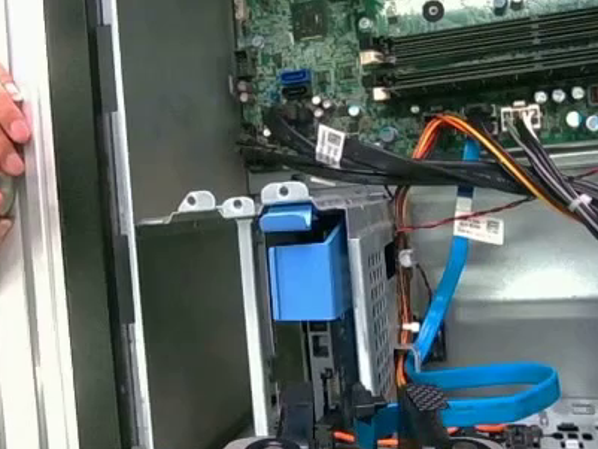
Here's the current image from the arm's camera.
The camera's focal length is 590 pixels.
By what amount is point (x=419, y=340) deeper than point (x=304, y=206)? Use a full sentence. Point (x=419, y=340) is farther from the camera than point (x=304, y=206) by 2.8 inches.
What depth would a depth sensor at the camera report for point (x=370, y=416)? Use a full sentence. The camera is separated from point (x=370, y=416) by 7.7 inches.
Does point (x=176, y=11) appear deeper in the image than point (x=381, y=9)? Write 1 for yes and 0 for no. 0
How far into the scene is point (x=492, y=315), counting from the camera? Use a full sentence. Along the camera's viewing axis, point (x=492, y=315) is 13.3 inches out.
